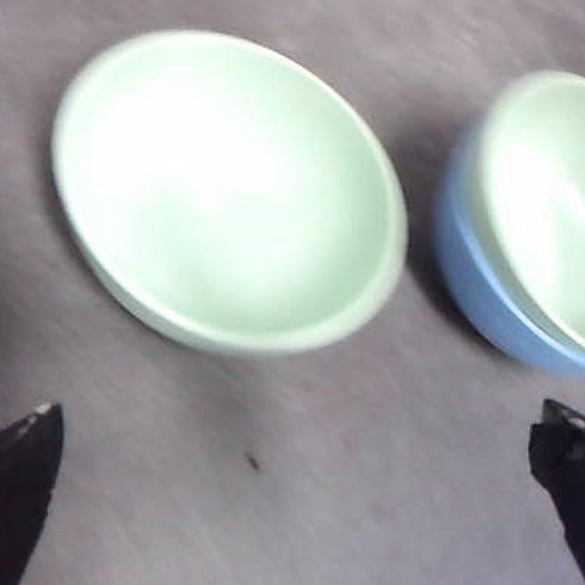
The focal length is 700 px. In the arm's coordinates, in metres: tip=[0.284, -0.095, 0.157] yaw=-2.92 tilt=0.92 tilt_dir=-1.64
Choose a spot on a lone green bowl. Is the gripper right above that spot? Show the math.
Lone green bowl: at (226, 190)
Spot straight below the gripper: (156, 550)
Gap right in the picture ≈ 0.015 m
Gap up in the picture ≈ 0.160 m
Picture right, in the arm's axes = (cos(yaw), sin(yaw)) = (cos(-2.92), sin(-2.92)) = (-0.976, -0.220)
Picture up, in the arm's axes = (-sin(yaw), cos(yaw)) = (0.220, -0.976)
Move = gap right · picture right + gap up · picture up = 0.015 · (-0.976, -0.220) + 0.160 · (0.220, -0.976) = (0.021, -0.159) m
Target = tip + move = (0.284, -0.095) + (0.021, -0.159) = (0.305, -0.254) m
Length of the move = √(0.021² + (-0.159)²) = 0.160 m
Lined up (within 0.02 m)? 0.160 ≥ 0.02, so no
